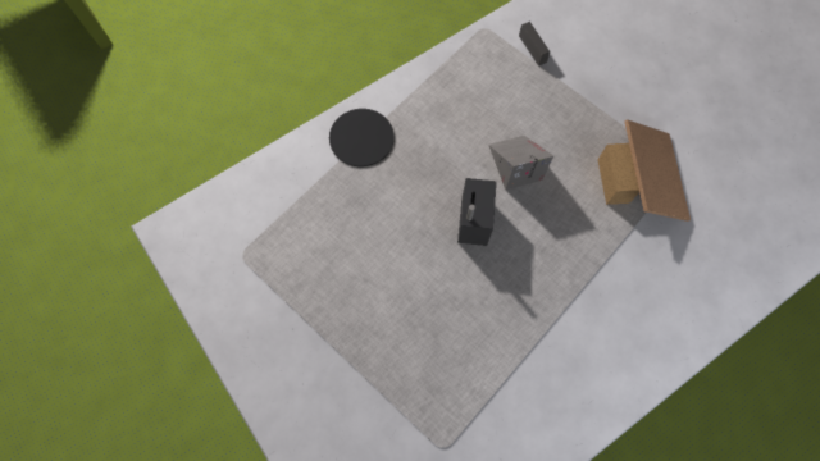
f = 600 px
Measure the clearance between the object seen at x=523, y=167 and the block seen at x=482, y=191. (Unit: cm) 2.7
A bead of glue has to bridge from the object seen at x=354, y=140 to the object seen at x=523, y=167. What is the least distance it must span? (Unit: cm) 13.8
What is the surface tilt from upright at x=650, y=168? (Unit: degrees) 58
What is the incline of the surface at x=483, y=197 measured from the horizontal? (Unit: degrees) 0
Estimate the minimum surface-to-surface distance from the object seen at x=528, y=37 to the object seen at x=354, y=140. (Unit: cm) 24.9
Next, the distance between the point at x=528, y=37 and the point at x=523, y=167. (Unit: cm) 24.6
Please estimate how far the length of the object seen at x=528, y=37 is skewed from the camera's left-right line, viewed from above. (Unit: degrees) 65
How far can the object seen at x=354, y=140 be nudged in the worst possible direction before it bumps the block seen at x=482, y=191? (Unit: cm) 12.6
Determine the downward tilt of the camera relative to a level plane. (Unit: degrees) 70
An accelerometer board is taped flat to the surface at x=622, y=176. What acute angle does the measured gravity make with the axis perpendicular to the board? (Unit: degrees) 1
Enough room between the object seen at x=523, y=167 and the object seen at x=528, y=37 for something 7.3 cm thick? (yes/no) Yes
